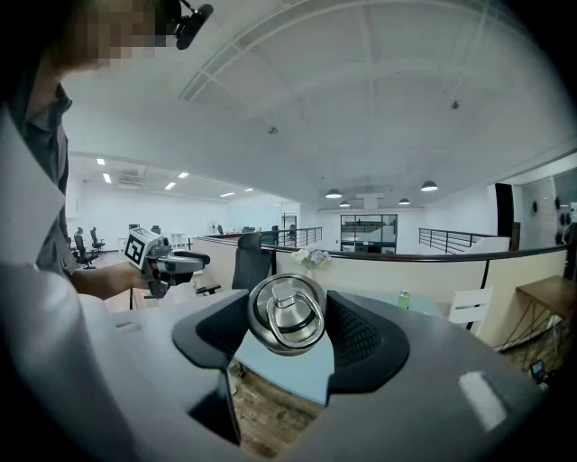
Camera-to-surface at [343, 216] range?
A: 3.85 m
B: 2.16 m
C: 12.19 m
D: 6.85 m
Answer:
D
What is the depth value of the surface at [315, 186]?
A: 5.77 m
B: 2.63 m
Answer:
A
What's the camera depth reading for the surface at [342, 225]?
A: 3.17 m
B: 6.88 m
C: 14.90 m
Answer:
B
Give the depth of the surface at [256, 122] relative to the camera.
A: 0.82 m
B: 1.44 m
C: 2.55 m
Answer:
C
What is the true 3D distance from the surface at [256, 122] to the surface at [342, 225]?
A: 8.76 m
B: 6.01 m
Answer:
B
